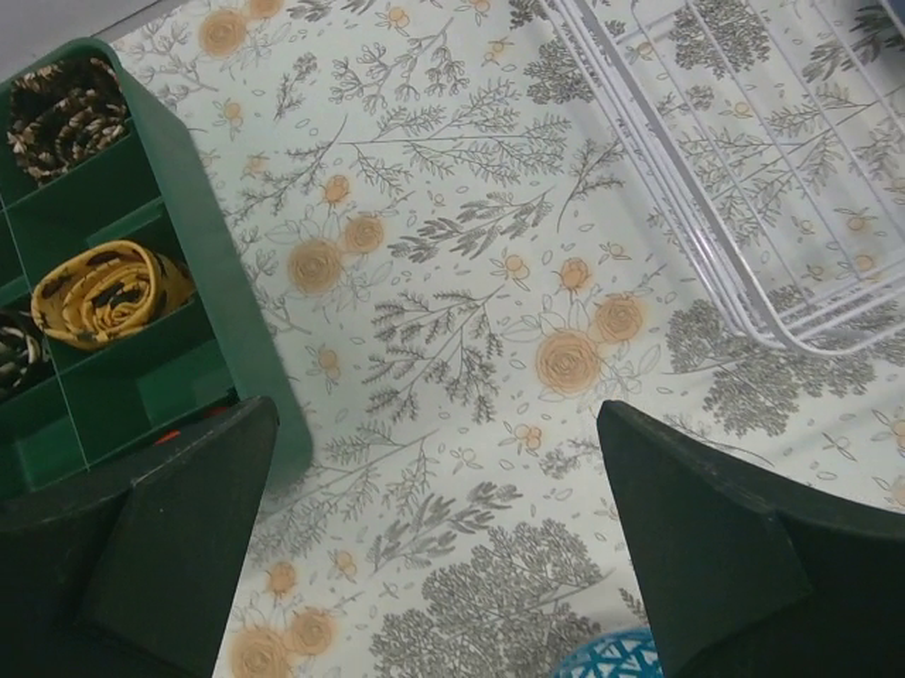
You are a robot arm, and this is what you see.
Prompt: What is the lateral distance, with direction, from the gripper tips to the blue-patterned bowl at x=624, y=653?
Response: right by 9.0cm

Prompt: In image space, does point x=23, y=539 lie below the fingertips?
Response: yes

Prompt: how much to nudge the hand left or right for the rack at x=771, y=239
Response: right by 19.9cm

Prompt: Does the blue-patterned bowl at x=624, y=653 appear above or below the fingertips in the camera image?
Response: below

